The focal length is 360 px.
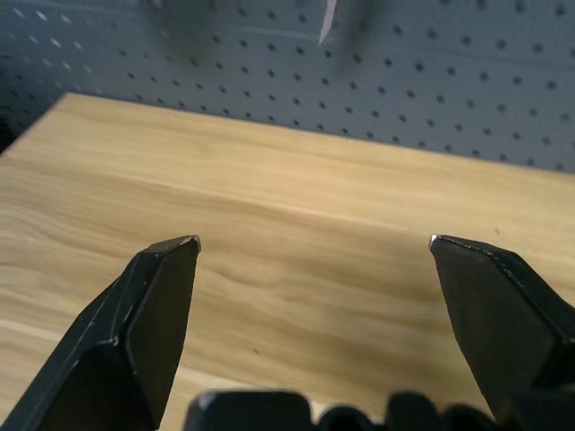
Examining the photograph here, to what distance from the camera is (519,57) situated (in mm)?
237

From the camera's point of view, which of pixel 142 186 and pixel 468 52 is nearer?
pixel 468 52

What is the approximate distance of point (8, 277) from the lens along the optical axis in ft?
0.79

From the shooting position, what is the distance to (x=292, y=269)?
24.6cm

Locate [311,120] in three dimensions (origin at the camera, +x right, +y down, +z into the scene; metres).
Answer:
(0.022, -0.089, 0.322)

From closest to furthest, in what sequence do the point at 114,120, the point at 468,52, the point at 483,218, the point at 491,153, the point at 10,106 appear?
1. the point at 468,52
2. the point at 483,218
3. the point at 491,153
4. the point at 114,120
5. the point at 10,106

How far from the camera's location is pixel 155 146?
0.32m

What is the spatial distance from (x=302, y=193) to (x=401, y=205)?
0.259 ft

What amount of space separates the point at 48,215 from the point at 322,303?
8.73 inches

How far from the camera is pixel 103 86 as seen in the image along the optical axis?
350mm

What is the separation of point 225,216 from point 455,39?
20.6cm

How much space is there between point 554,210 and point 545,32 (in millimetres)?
133

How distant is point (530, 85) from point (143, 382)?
0.30 metres

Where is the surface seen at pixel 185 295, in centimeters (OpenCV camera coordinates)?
(-2.6, 2.0, 9.2)

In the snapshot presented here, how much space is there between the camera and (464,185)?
293 millimetres

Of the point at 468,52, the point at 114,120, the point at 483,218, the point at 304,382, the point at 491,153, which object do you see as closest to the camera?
the point at 304,382

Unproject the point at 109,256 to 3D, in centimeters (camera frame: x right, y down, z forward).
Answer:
(-12.7, 2.7, 25.1)

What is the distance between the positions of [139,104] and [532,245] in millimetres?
371

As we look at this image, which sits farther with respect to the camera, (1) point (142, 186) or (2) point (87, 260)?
(1) point (142, 186)

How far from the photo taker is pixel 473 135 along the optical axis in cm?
29.4

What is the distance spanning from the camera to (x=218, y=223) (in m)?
0.27

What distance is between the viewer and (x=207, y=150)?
0.32m

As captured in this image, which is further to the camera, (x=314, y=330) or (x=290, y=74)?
(x=290, y=74)
